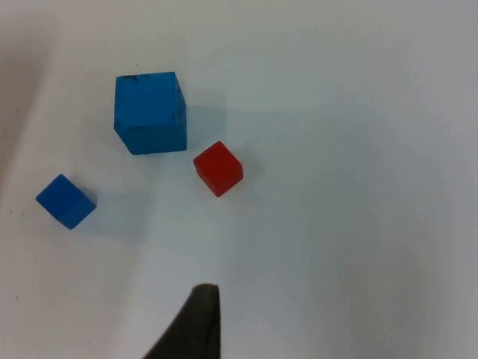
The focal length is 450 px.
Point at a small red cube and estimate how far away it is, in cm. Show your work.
Location: (218, 168)
Edges: (204, 150), (233, 186)
Size in pixels = √((233 − 204)² + (186 − 150)²) = 46 px
Actual size ≈ 3.8 cm
Depth = focal length × actual size / size in pixels = 450 × 3.8 / 46 = 37.2 cm
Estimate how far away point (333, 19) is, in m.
0.44
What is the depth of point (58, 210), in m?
0.36
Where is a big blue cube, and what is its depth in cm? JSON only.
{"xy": [150, 112], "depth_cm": 35.9}
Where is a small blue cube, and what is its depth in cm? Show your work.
Location: (66, 200)
Edges: (48, 185), (83, 218)
Size in pixels = √((83 − 48)² + (218 − 185)²) = 48 px
Actual size ≈ 3.8 cm
Depth = focal length × actual size / size in pixels = 450 × 3.8 / 48 = 35.6 cm
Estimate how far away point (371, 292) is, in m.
0.34
